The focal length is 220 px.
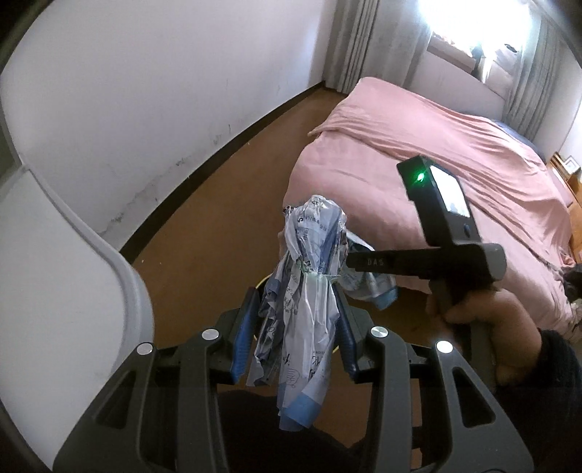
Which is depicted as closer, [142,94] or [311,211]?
[311,211]

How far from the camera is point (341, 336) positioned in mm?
85

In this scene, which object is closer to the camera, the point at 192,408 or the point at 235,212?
the point at 192,408

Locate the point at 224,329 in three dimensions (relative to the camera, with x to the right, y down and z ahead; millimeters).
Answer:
(-26, 37, 80)

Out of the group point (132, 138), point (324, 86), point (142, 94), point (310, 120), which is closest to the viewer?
point (142, 94)

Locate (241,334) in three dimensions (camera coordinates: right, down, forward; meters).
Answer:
(-0.019, 0.038, 0.079)

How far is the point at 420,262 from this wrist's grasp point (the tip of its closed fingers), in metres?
0.089

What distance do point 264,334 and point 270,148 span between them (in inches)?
52.98

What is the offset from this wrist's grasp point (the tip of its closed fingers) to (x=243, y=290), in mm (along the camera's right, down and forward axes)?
(-168, 154, 628)

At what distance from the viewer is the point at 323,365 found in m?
0.082

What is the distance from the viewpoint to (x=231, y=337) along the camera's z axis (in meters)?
0.075

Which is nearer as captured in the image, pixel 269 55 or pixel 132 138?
pixel 132 138

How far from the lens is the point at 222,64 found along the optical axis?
749mm

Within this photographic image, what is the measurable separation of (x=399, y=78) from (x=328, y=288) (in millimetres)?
2709

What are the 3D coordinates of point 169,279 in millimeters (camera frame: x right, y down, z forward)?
(-451, 162, 734)

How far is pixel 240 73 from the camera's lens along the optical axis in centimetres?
90.1

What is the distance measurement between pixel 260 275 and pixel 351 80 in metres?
2.469

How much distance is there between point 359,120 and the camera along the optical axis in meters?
0.767

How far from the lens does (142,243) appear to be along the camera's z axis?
77.1 cm

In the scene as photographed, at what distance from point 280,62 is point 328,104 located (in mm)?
930

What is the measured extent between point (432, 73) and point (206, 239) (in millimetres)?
2648

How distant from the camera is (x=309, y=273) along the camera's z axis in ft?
0.341

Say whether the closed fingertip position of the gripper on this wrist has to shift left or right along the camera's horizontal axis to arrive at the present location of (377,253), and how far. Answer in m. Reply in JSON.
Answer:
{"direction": "right", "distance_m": 0.068}

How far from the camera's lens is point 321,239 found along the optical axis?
0.115m

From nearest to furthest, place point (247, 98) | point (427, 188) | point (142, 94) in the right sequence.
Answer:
1. point (427, 188)
2. point (142, 94)
3. point (247, 98)

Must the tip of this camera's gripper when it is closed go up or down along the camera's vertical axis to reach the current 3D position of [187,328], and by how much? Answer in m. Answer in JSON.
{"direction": "down", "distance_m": 0.272}

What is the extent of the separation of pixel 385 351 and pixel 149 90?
0.846 metres
